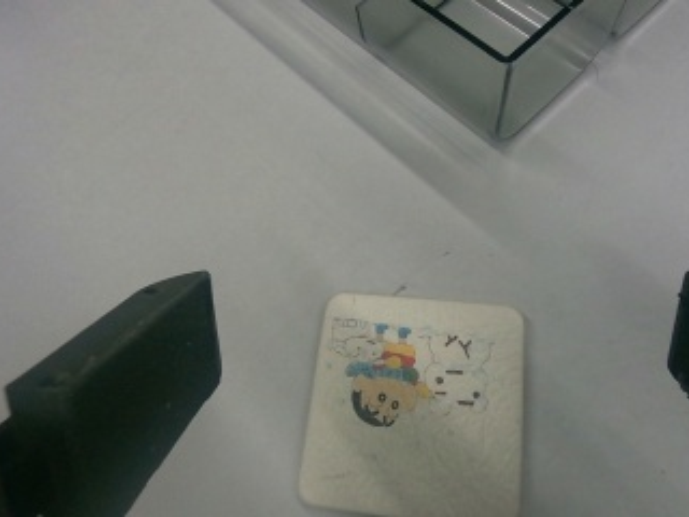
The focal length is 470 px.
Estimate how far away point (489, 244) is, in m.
0.149
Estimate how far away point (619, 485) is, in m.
0.122
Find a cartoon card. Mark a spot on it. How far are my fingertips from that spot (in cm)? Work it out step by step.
Where the fingertips would meet: at (438, 284), depth ≈ 11.2 cm
Cartoon card: at (414, 442), depth ≈ 12.6 cm
Forward = object depth − fingertip depth = 12.6 − 11.2 = 1.4 cm
Right of the fingertips ≈ -0.5 cm
Down from the fingertips ≈ 4.3 cm
Total distance = √(forward² + right² + down²) = √(1.4² + (-0.5)² + 4.3²) = 4.5 cm
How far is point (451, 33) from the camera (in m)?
0.119
